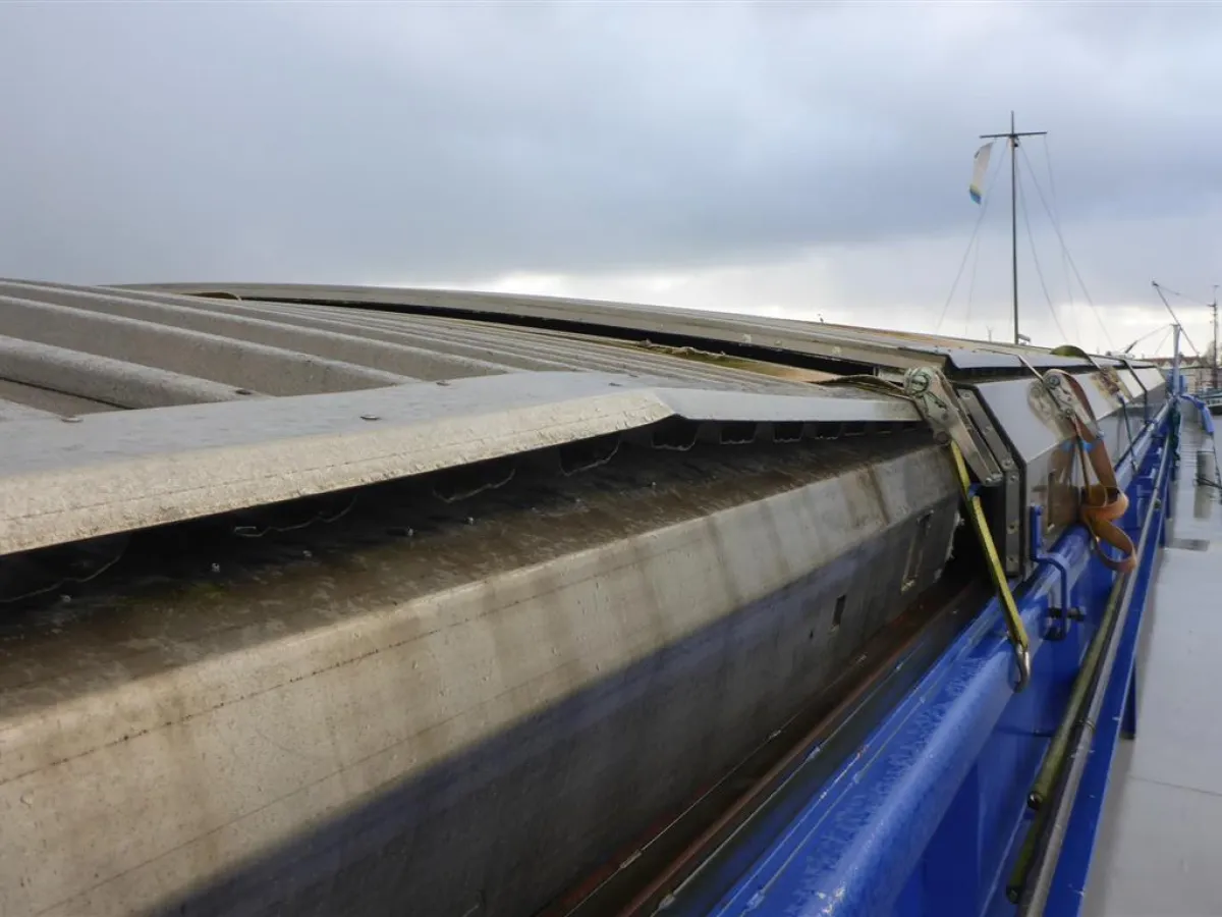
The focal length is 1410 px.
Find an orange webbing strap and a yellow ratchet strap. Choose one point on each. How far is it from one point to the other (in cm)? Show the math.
Orange webbing strap: pixel (1104, 487), depth ≈ 458.9 cm
Yellow ratchet strap: pixel (996, 570), depth ≈ 335.5 cm
Offset in the image plane ≈ 70.8 cm
Depth offset = 458.9 - 335.5 = 123.4 cm
Distance = sqrt(offset in the image plane^2 + depth offset^2) = sqrt(70.8^2 + 123.4^2) = 142.3 cm
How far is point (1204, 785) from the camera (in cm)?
482.2
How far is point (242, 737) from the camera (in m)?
2.184
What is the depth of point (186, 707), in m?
2.154
